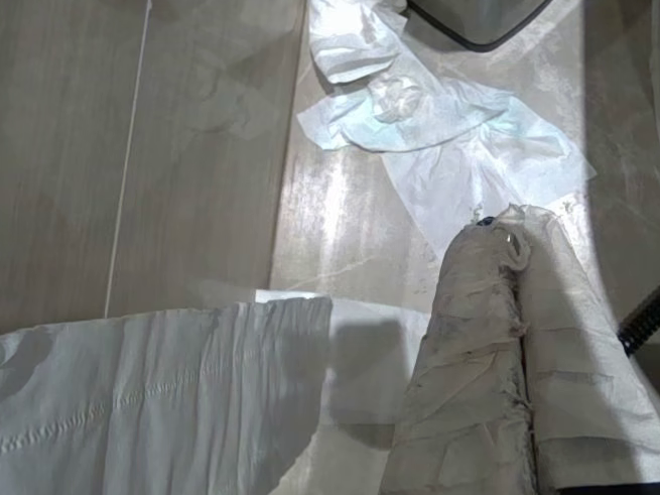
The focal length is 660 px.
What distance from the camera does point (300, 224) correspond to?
64.6 centimetres

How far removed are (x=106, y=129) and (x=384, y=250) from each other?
32.5 centimetres

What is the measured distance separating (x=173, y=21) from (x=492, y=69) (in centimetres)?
34.2

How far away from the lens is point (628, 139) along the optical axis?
0.615 m

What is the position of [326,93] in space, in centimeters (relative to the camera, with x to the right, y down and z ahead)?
(0.1, -14.7, 63.7)

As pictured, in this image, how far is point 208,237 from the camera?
497mm

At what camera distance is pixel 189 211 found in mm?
461

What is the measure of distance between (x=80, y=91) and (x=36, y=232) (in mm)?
69

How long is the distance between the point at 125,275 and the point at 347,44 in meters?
0.320

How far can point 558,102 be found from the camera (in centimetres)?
62.7

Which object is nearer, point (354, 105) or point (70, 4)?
point (70, 4)

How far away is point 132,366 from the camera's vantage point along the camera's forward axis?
0.666 ft

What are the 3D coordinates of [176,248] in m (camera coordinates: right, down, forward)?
(-0.096, 0.000, 0.449)

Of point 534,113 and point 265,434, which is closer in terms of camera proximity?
point 265,434

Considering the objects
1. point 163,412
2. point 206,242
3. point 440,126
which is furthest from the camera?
point 440,126

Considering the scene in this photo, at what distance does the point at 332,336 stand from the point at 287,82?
0.239 meters

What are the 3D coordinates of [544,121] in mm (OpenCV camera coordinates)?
(213, -126, 627)

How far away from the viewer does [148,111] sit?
0.392 m

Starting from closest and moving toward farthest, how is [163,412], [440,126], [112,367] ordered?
[112,367], [163,412], [440,126]

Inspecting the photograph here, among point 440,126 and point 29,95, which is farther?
point 440,126

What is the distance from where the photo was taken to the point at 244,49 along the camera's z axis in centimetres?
52.0

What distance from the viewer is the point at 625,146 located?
615 millimetres

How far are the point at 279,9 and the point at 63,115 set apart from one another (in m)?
0.307
